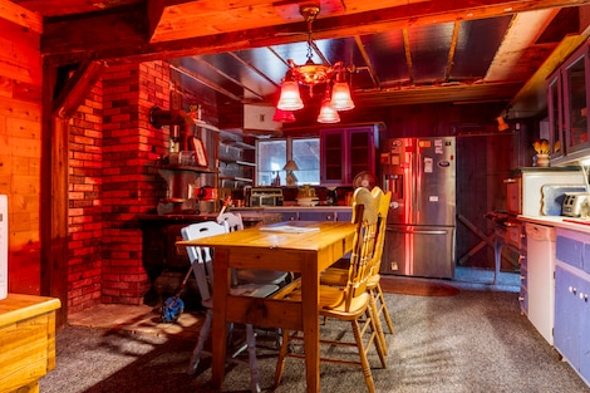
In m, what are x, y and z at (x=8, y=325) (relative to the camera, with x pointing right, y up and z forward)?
(-0.76, -0.34, 1.04)

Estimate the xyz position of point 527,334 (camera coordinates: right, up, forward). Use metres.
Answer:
(1.77, -1.05, 2.91)

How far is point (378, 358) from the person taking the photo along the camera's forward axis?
100 inches

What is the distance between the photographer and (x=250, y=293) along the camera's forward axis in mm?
2476

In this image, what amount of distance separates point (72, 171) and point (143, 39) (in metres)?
1.53

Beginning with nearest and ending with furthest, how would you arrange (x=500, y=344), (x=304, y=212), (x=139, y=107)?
(x=500, y=344)
(x=139, y=107)
(x=304, y=212)

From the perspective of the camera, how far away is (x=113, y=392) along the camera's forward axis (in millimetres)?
2162

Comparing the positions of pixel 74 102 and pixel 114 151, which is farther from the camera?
pixel 114 151

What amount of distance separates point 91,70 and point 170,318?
2.17 meters

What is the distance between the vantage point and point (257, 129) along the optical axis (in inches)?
229

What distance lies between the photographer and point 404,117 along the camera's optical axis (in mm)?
5846

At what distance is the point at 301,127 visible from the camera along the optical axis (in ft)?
19.6

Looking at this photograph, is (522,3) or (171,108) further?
(171,108)

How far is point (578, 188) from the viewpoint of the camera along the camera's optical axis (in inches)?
127

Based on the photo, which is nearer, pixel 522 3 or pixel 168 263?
pixel 522 3

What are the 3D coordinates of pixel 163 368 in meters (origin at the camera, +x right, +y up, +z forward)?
(-0.82, -1.07, 2.45)

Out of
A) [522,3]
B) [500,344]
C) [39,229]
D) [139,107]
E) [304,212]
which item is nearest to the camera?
[522,3]

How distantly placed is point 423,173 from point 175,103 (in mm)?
3314

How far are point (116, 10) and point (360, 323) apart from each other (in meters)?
3.16

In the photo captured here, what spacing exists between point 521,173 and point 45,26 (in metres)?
4.33

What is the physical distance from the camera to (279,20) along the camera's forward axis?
8.41 feet

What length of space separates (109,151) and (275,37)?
7.44ft

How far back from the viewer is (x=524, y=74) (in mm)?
4331
